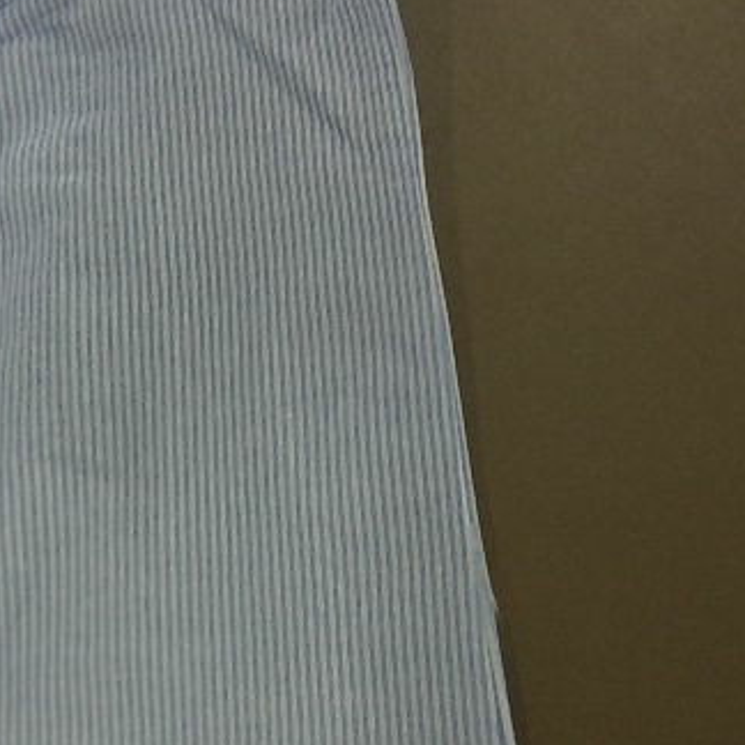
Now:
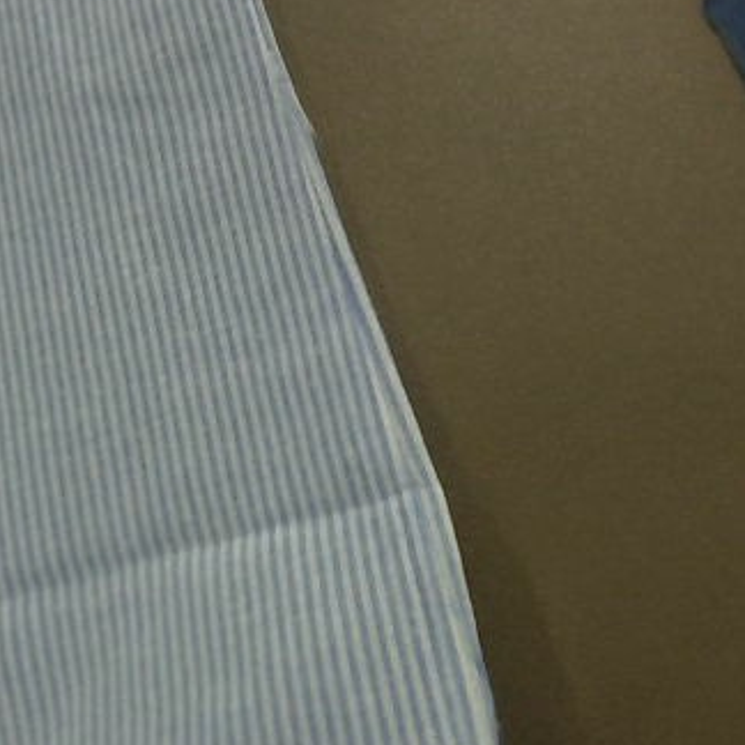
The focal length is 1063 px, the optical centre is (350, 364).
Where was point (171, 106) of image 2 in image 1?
[381, 547]
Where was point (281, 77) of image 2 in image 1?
[477, 545]
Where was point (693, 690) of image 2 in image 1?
out of view
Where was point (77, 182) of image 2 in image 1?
[294, 596]
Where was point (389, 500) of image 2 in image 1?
out of view
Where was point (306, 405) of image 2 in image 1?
out of view
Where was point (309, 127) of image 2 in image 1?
[493, 599]
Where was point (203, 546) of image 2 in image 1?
out of view
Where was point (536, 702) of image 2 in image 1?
out of view
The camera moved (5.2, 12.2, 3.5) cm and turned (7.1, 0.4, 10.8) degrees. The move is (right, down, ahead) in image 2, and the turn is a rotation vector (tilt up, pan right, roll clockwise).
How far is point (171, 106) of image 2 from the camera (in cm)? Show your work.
Same point in image 1: (381, 547)
Lens distortion: small
Corrected for the turn = (381, 547) rotated by (-7.1, -0.4, -10.8) degrees = (422, 677)
Disparity in y = 677 - 106 = 571 px
Pixels from centre = 677 - 364 = 313 px
Depth = (focal length * move down - pixels from centre * move ahead) / disparity = (1063 * 12.2 - 313 * 3.5) / 571 = (12968.6 - 1095.5) / 571 = 11873.1 / 571 = 20.8 cm
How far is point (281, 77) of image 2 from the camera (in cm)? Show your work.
Same point in image 1: (477, 545)
Lens distortion: small
Corrected for the turn = (477, 545) rotated by (-7.1, -0.4, -10.8) degrees = (518, 656)
Disparity in y = 656 - 77 = 579 px
Pixels from centre = 656 - 364 = 292 px
Depth = (focal length * move down - pixels from centre * move ahead) / disparity = (1063 * 12.2 - 292 * 3.5) / 579 = (12968.6 - 1022) / 579 = 11946.6 / 579 = 20.6 cm
